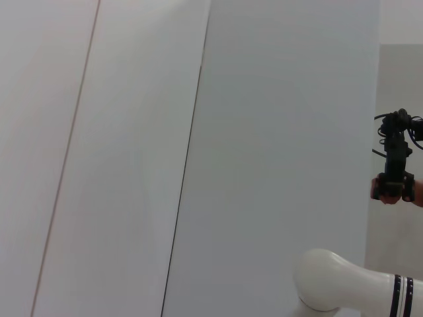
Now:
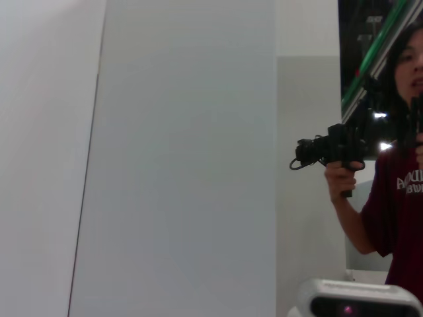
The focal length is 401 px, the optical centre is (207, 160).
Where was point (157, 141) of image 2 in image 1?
[252, 132]
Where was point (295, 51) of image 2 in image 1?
[402, 40]
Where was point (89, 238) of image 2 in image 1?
[187, 217]
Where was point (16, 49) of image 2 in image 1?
[136, 49]
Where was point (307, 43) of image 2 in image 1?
[416, 31]
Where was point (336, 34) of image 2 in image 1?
out of view
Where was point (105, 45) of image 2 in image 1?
[208, 41]
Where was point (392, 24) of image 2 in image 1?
out of view
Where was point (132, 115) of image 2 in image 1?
[230, 106]
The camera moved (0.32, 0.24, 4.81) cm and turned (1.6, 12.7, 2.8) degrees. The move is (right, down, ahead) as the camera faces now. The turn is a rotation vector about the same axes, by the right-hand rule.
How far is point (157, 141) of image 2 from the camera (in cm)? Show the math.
In image 1: (252, 132)
Lens distortion: small
Without the rotation = (252, 132) rotated by (-1.6, -12.7, -2.8) degrees = (162, 143)
Parallax in x = 162 - 157 = 5 px, too small to triangulate
Depth ~ 82.6 cm
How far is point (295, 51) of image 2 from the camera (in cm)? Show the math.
In image 1: (402, 40)
Lens distortion: small
Without the rotation = (402, 40) rotated by (-1.6, -12.7, -2.8) degrees = (295, 54)
Parallax in y = 54 - 51 = 3 px, too small to triangulate
Depth ~ 206.4 cm
